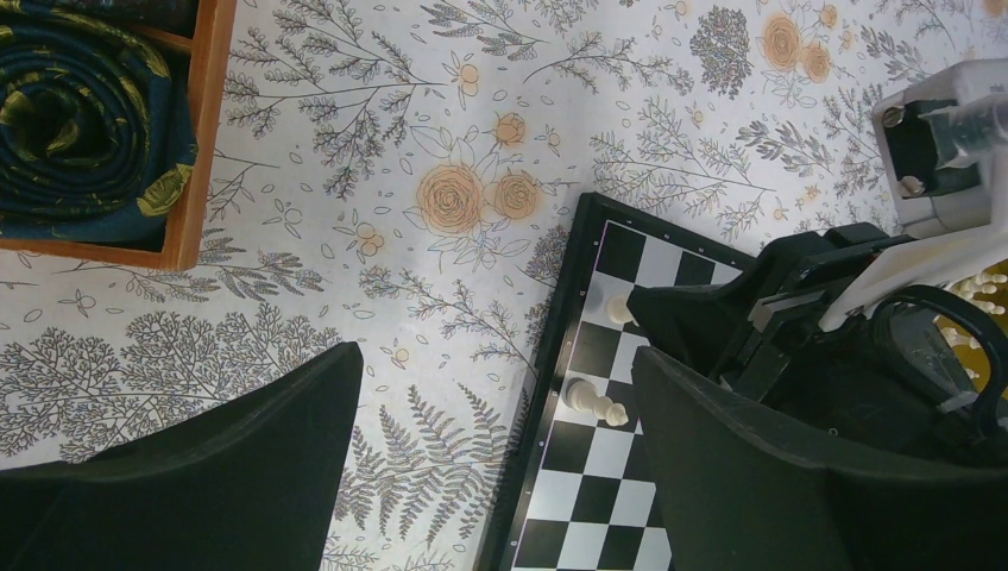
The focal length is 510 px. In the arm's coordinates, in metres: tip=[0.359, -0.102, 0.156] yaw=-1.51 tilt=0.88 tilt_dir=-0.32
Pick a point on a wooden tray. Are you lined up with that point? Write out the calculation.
Wooden tray: pixel (208, 46)
Going straight down, the gripper lands at: (392, 306)
Gap right in the image: about -0.082 m
Gap up in the image: about 0.109 m
Image right, in the arm's axes = (cos(yaw), sin(yaw)) = (cos(-1.51), sin(-1.51)) = (0.061, -0.998)
Image up, in the arm's axes = (-sin(yaw), cos(yaw)) = (0.998, 0.061)
Move = gap right * image right + gap up * image up = -0.082 * (0.061, -0.998) + 0.109 * (0.998, 0.061) = (0.104, 0.088) m
Target = tip + move = (0.359, -0.102) + (0.104, 0.088) = (0.463, -0.014) m
Distance to move = sqrt(0.104^2 + 0.088^2) = 0.136 m
Lined up (within 0.02 m)? 0.136 >= 0.02, so no
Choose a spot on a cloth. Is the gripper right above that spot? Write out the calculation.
Cloth: pixel (95, 121)
Going straight down, the gripper lands at: (392, 306)
Gap right in the image: about -0.122 m
Gap up in the image: about 0.080 m
Image right, in the arm's axes = (cos(yaw), sin(yaw)) = (cos(-1.51), sin(-1.51)) = (0.061, -0.998)
Image up, in the arm's axes = (-sin(yaw), cos(yaw)) = (0.998, 0.061)
Move = gap right * image right + gap up * image up = -0.122 * (0.061, -0.998) + 0.080 * (0.998, 0.061) = (0.072, 0.127) m
Target = tip + move = (0.359, -0.102) + (0.072, 0.127) = (0.431, 0.025) m
Distance to move = sqrt(0.072^2 + 0.127^2) = 0.146 m
Lined up (within 0.02 m)? 0.146 >= 0.02, so no
